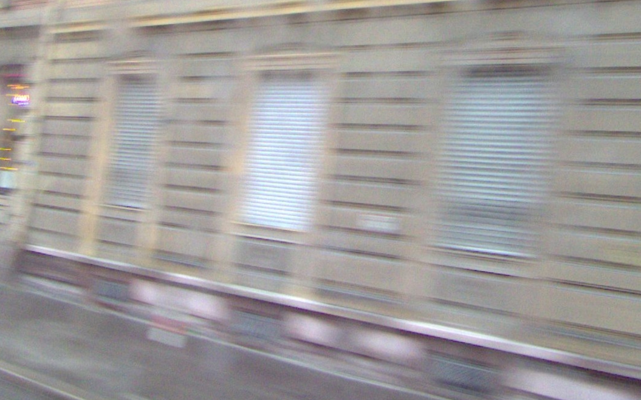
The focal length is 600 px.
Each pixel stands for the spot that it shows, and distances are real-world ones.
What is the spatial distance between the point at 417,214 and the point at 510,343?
1604 mm

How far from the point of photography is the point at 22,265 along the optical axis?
961cm

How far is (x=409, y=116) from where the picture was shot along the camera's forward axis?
6.76 metres

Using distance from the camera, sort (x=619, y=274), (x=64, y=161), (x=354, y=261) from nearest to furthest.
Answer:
(x=619, y=274)
(x=354, y=261)
(x=64, y=161)

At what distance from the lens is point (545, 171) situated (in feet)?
19.9

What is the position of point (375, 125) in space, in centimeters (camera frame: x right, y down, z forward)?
(61, -81, 693)

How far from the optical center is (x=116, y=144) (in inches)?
360

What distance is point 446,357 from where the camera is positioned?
6.29 m

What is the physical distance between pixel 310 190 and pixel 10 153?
662cm

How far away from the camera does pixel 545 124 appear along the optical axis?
6267 mm

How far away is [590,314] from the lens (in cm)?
568

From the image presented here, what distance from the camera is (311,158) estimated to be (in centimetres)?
751

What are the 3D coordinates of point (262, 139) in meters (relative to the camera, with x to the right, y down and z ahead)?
(-0.78, -0.76, 7.90)

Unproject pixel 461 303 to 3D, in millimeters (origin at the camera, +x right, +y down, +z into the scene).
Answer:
(1463, 1037, 6291)

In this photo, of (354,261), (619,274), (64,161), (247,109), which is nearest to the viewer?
(619,274)

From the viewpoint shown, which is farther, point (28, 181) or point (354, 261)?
point (28, 181)

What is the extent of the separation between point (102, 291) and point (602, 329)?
21.7 feet

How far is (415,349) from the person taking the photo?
21.0ft

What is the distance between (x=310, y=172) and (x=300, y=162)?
187mm

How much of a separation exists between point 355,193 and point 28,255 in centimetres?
585

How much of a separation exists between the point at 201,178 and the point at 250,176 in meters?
0.69

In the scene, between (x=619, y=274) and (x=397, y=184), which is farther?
(x=397, y=184)

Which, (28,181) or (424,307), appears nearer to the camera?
(424,307)
